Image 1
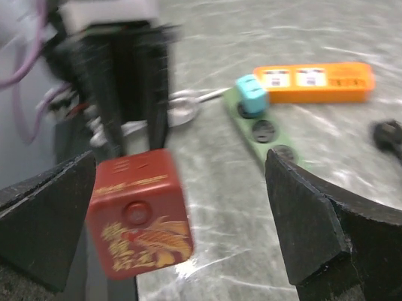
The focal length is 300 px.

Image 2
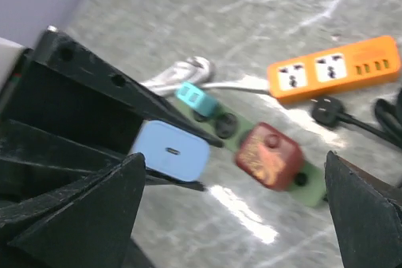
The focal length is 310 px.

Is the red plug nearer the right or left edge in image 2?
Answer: right
